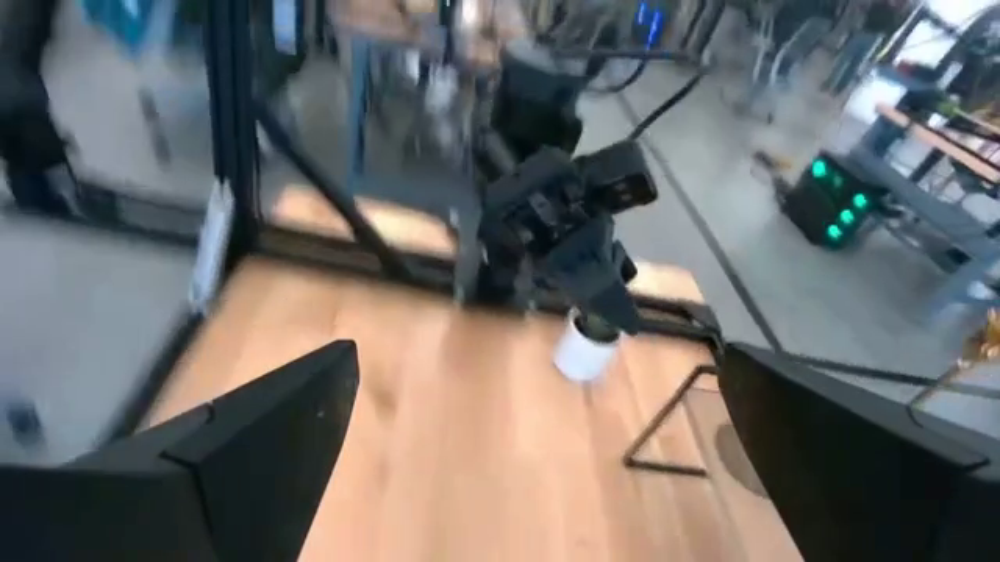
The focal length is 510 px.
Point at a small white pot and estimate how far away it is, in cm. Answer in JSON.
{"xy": [585, 356], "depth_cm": 65.8}
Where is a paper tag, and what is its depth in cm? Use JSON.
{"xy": [216, 228], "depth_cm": 61.6}
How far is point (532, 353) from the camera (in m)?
0.702
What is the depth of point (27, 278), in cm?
145.7
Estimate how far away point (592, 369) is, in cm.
67.2
